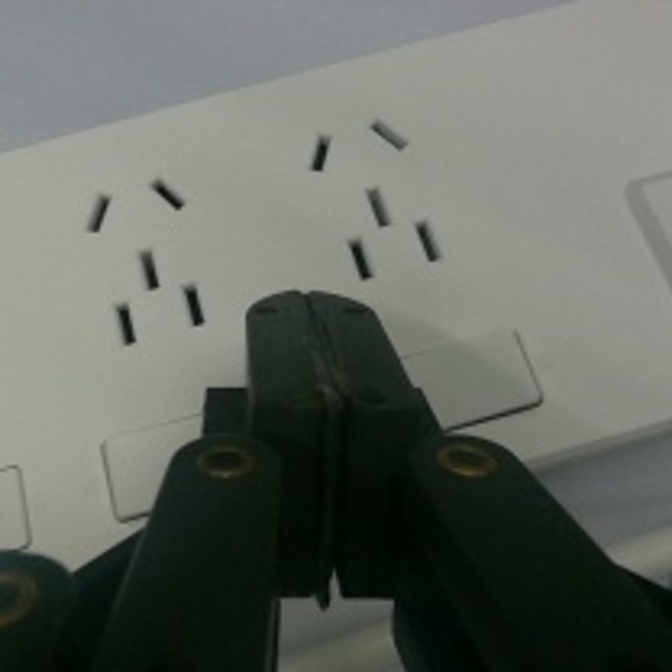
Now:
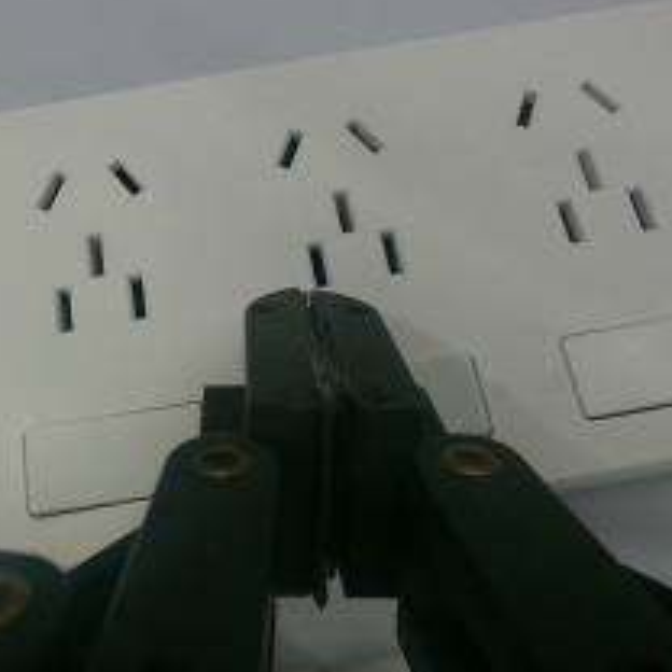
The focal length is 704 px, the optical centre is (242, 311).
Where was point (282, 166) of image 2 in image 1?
[91, 230]
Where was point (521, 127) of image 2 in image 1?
[316, 171]
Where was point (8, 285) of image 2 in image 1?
out of view
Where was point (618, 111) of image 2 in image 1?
[406, 146]
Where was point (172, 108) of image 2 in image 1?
out of view
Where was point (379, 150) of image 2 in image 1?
[182, 206]
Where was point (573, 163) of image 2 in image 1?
[364, 201]
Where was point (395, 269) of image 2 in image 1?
[198, 321]
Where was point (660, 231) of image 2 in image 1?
[444, 260]
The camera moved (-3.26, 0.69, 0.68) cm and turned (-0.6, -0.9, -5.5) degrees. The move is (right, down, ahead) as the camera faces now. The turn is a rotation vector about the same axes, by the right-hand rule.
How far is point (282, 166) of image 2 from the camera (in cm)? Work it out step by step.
Same point in image 1: (91, 230)
Lens distortion: small
Corrected for the turn = (91, 230) rotated by (0.6, 0.9, 5.5) degrees = (111, 209)
Shift in x = 111 - 282 = -171 px
Pixels from centre = 111 - 242 = -131 px
Depth = (focal length * move right - pixels from centre * move ahead) / shift = (704 * (-3.26) - (-131) * 0.68) / (-171) = (-2295.04 - (-89.08)) / (-171) = -2205.96 / (-171) = 12.9 cm
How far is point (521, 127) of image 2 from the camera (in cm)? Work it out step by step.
Same point in image 1: (316, 171)
Lens distortion: small
Corrected for the turn = (316, 171) rotated by (0.6, 0.9, 5.5) degrees = (341, 171)
Shift in x = 341 - 521 = -180 px
Pixels from centre = 341 - 242 = 99 px
Depth = (focal length * move right - pixels from centre * move ahead) / shift = (704 * (-3.26) - 99 * 0.68) / (-180) = (-2295.04 - 67.32) / (-180) = -2362.36 / (-180) = 13.1 cm
